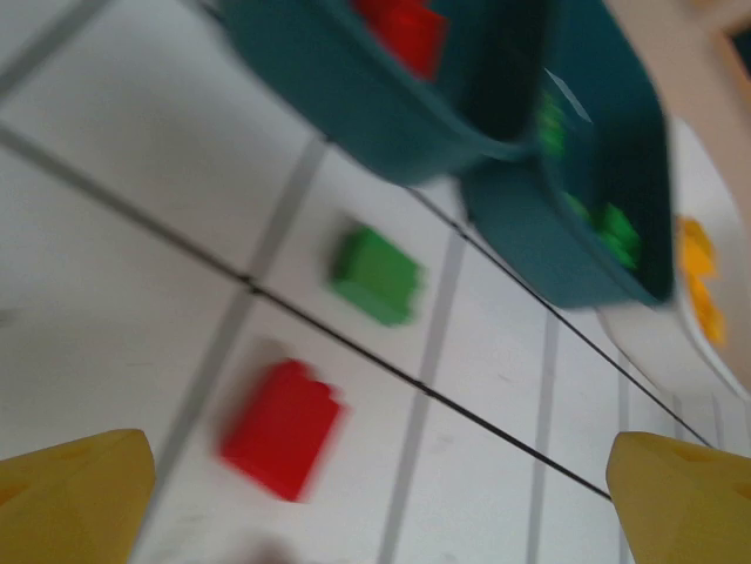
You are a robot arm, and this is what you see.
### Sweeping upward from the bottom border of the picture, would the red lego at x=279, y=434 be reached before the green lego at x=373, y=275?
Yes

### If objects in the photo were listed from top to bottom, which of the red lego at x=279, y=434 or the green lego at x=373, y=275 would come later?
The red lego

